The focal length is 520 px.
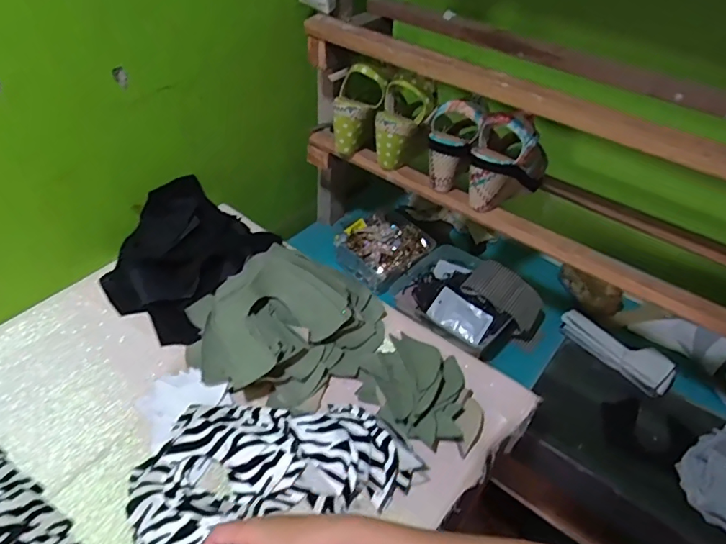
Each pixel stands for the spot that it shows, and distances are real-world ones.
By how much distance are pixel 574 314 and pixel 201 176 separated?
70.3 cm

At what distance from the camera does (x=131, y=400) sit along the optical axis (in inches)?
25.11

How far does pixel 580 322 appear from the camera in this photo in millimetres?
921

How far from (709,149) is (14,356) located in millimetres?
882

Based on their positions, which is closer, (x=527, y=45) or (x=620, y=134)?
(x=620, y=134)

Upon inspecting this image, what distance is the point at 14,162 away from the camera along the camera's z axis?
2.076 feet

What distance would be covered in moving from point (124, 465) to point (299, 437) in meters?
0.199

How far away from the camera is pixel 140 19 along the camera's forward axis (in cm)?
69.6

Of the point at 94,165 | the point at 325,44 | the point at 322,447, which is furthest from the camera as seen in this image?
the point at 325,44

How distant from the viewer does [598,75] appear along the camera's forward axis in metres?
0.749

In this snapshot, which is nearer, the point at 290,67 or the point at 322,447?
the point at 322,447

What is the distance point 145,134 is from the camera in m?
0.774

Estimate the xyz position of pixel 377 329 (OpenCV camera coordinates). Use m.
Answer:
(0.020, 0.081, 0.729)

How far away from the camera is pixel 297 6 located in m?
0.877

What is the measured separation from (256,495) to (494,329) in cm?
48.2

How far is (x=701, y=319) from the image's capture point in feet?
2.220

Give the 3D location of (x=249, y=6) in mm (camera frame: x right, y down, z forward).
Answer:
(-182, -425, 829)

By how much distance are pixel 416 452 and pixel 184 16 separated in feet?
2.244

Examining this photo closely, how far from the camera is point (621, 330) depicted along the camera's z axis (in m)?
0.975

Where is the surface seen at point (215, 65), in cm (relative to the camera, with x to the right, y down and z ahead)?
(-23.7, -33.2, 83.1)

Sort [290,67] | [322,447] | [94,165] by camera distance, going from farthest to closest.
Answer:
[290,67], [94,165], [322,447]

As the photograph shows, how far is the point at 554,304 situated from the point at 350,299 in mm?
475

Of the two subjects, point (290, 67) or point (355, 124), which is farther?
point (290, 67)
